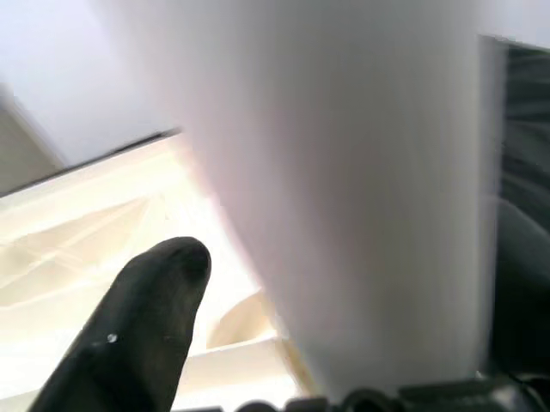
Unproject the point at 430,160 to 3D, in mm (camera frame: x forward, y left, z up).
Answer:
(80, -35, 10)

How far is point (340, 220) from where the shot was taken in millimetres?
60

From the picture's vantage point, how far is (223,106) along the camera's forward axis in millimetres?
94

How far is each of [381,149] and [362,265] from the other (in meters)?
0.020

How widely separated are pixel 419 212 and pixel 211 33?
6.9 cm

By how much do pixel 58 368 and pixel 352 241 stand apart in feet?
0.191

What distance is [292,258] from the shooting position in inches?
2.61

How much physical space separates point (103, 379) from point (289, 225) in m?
0.043

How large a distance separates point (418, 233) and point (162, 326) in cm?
5.5

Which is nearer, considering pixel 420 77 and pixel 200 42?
pixel 420 77

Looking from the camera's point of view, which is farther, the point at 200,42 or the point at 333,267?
the point at 200,42

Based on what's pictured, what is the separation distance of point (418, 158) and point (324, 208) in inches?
0.81

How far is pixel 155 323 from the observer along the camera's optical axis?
0.070 meters

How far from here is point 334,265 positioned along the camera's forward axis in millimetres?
62

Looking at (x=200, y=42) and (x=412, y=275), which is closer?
(x=412, y=275)

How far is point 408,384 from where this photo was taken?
6.3 cm

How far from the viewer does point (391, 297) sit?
0.063 m

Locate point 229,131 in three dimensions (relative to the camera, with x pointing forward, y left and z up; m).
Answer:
(0.095, 0.013, 0.019)

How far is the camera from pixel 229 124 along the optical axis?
9.4cm

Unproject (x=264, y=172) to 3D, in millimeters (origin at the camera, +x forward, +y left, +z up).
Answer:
(61, 2, 5)

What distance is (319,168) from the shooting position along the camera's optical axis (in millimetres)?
58
